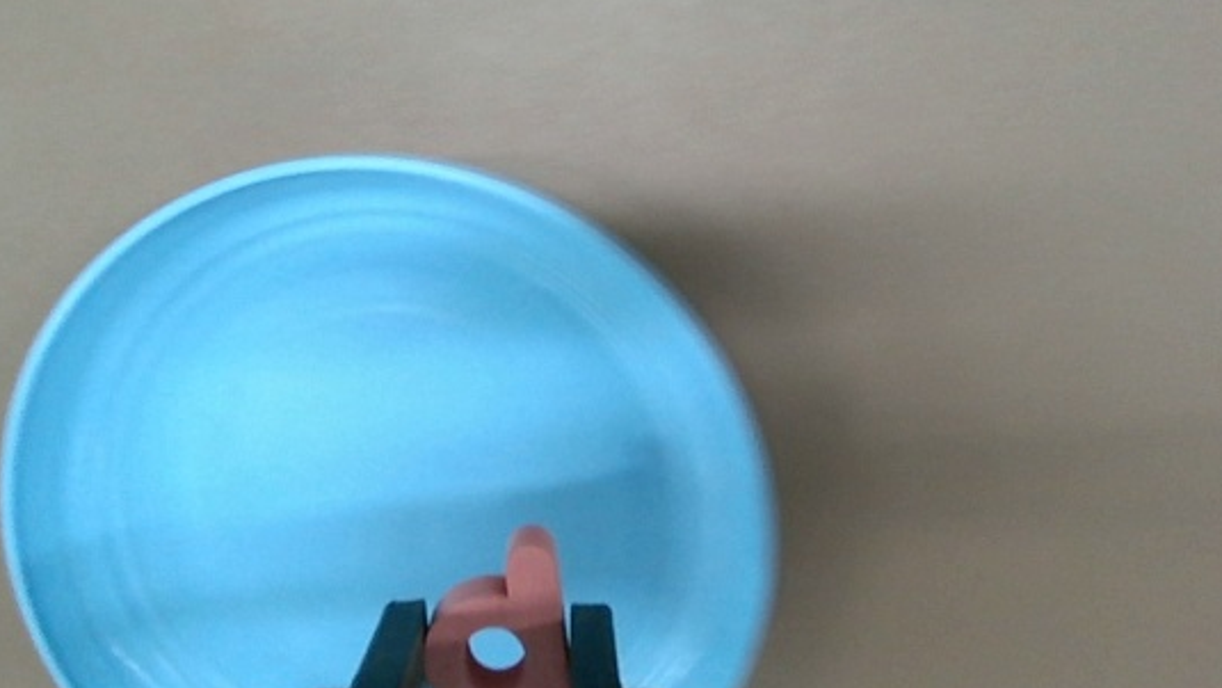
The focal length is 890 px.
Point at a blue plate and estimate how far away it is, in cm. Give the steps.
Pixel: (298, 405)
Edges: (4, 472), (752, 426)
Size in the image = sqrt((752 - 4)^2 + (472 - 426)^2) = 749 px
Actual size ≈ 19.3 cm
Distance = focal length * actual size / size in the image = 890 * 19.3 / 749 = 22.9 cm
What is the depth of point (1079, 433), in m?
0.24
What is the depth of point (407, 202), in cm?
22.1
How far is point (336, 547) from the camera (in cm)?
25.1
